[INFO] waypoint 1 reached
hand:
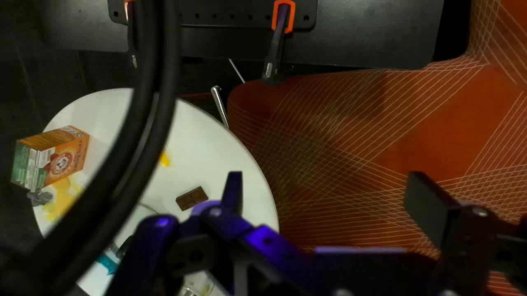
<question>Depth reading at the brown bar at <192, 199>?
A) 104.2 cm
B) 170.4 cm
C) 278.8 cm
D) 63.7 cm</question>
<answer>D</answer>
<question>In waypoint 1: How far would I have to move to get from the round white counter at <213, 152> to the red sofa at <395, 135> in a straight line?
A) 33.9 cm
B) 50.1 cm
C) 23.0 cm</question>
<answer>B</answer>
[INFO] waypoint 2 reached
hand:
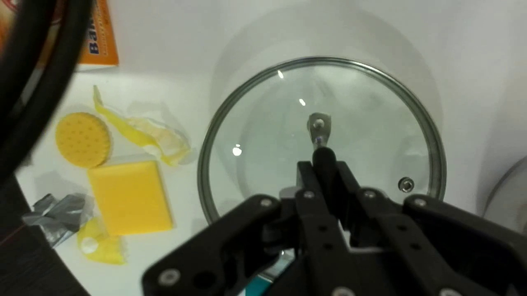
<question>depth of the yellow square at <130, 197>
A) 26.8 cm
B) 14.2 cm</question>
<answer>A</answer>
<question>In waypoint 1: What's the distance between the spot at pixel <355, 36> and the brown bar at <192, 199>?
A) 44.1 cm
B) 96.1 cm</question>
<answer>A</answer>
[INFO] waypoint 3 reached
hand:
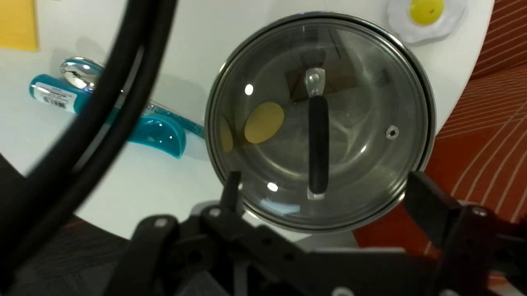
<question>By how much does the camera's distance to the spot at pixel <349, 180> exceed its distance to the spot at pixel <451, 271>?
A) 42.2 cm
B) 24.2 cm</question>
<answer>B</answer>
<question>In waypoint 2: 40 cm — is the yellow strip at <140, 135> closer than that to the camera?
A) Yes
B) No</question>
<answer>A</answer>
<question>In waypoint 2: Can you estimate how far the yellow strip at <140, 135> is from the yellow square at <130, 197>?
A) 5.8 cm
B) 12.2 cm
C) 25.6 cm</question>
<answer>A</answer>
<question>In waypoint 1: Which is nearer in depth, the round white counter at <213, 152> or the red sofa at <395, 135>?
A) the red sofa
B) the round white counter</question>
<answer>B</answer>
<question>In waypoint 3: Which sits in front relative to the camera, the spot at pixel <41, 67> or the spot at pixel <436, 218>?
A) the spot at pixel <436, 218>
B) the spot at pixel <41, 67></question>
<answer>A</answer>
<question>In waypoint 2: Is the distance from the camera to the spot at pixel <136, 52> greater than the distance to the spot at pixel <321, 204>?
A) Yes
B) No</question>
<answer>A</answer>
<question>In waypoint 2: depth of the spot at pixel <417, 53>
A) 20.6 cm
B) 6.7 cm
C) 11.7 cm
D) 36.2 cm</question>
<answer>A</answer>
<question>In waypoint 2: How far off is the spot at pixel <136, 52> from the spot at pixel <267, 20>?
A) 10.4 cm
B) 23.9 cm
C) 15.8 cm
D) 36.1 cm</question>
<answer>A</answer>
